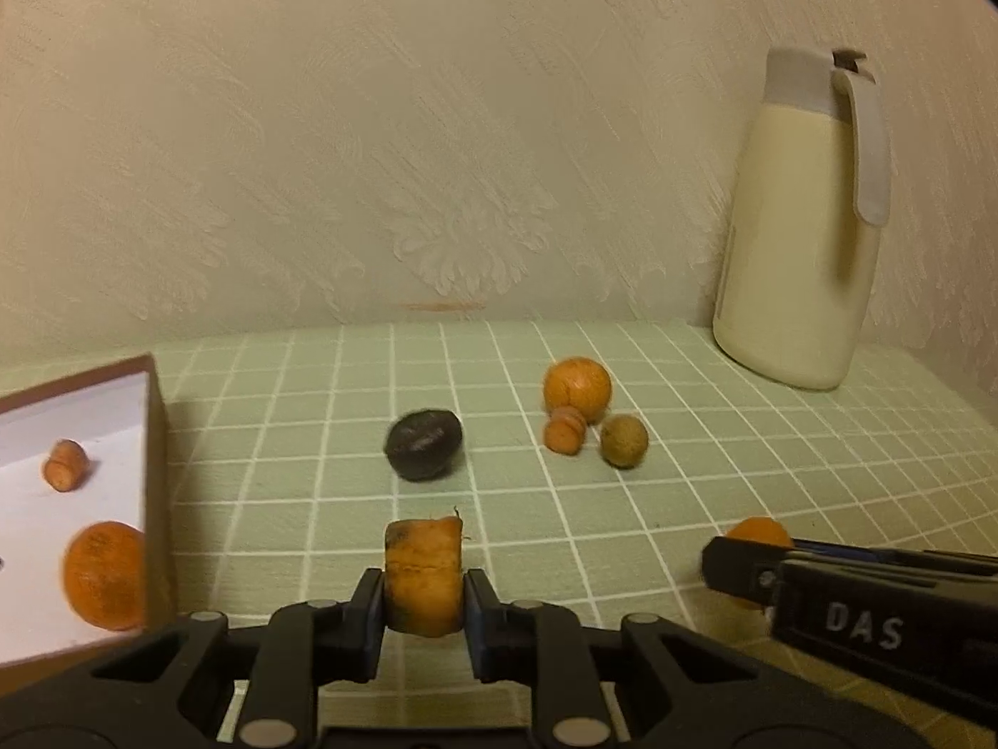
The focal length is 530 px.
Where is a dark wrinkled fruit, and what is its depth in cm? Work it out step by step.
Pixel: (421, 445)
Edges: (384, 451), (462, 438)
Size in pixels = sqrt((462 - 384)**2 + (451 - 438)**2) = 79 px
True size ~ 3.7 cm
Distance = focal length * true size / size in pixels = 530 * 3.7 / 79 = 24.8 cm
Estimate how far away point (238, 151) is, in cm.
34.5
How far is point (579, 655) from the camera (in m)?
0.081
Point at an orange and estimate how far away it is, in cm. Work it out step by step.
Pixel: (576, 381)
Edges: (544, 377), (611, 396)
Size in pixels = sqrt((611 - 544)**2 + (396 - 377)**2) = 70 px
True size ~ 3.9 cm
Distance = focal length * true size / size in pixels = 530 * 3.9 / 70 = 29.5 cm
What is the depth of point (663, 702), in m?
0.068
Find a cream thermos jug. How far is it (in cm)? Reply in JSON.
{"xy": [814, 181], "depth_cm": 25.5}
